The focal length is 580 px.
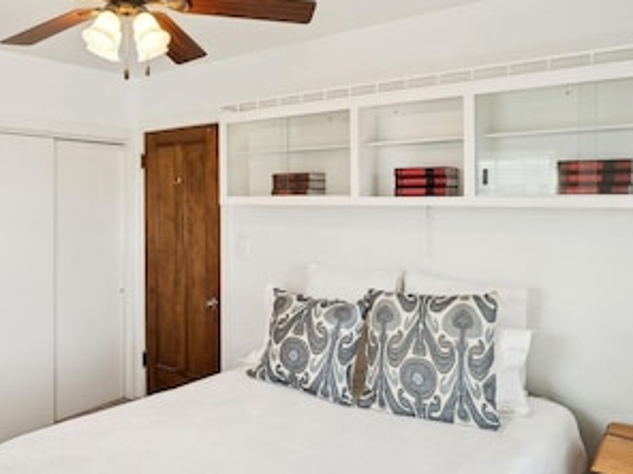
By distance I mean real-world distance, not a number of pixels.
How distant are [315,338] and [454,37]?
5.35 feet

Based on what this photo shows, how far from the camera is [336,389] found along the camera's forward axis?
2.60 meters

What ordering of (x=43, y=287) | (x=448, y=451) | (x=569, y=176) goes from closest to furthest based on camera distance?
1. (x=448, y=451)
2. (x=569, y=176)
3. (x=43, y=287)

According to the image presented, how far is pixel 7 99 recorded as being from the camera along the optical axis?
3.36m

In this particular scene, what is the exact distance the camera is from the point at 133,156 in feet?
13.7

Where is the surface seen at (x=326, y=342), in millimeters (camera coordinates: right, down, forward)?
(23, 473, 2666)

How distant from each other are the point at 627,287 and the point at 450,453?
3.69 feet

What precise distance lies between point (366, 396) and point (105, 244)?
7.97 ft

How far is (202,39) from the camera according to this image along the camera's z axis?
3.29 metres

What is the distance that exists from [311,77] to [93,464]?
94.8 inches

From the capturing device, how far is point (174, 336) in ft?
13.3

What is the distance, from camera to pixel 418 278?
2988mm

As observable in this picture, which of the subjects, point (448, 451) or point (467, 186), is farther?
point (467, 186)

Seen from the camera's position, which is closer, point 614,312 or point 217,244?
point 614,312

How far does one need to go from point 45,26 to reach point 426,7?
1832mm

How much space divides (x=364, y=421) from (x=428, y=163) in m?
1.31

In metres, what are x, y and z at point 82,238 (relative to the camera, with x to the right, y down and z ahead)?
(-1.69, 0.01, 3.93)

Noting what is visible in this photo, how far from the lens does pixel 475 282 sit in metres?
2.91

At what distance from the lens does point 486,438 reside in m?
2.27

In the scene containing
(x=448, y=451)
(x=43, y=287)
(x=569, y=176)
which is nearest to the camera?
(x=448, y=451)

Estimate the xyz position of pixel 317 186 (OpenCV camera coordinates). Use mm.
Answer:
(-16, -286, 3250)

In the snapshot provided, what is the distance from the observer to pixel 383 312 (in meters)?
2.67
